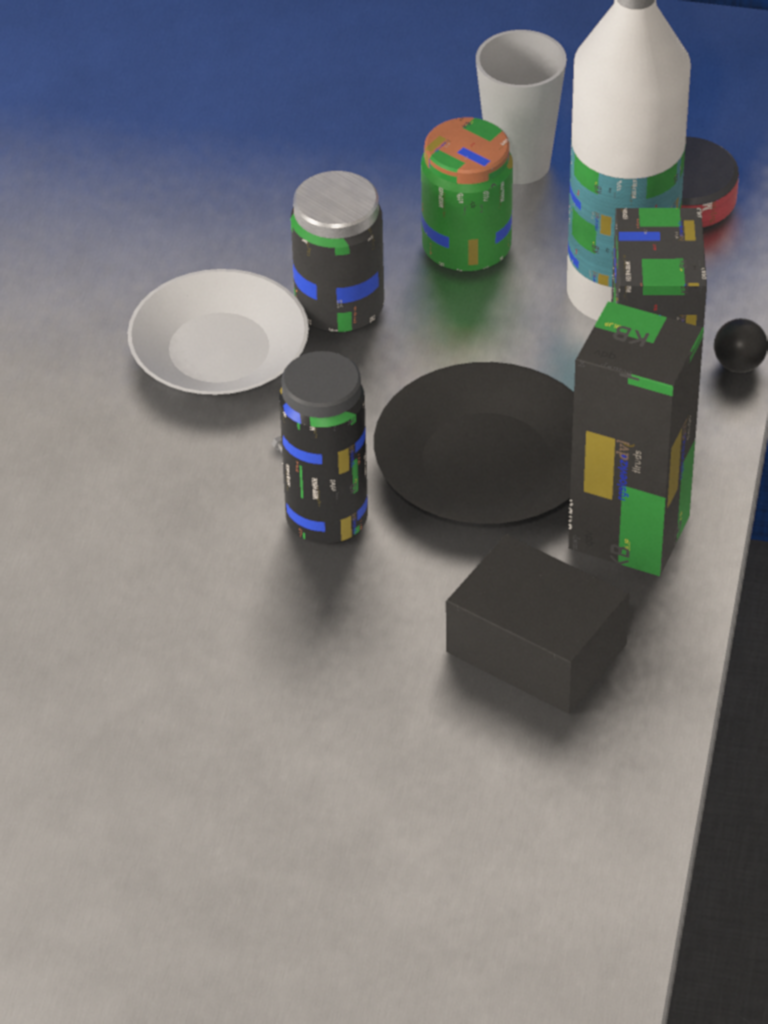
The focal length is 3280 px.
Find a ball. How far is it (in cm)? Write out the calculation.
Position in the image: (740, 345)
Endpoints: (741, 318), (741, 372)
Size in the image = 372 - 318 = 54 px
Real size: about 4.2 cm
Depth = focal length * real size / size in the image = 3280 * 4.2 / 54 = 255.1 cm
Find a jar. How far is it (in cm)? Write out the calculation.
Position in the image: (338, 251)
Endpoints: (335, 171), (339, 331)
Size in the image = sqrt((339 - 335)^2 + (331 - 171)^2) = 160 px
Real size: about 12.9 cm
Depth = focal length * real size / size in the image = 3280 * 12.9 / 160 = 264.4 cm
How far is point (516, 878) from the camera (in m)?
2.256
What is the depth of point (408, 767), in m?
2.324
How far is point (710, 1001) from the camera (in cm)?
304.7
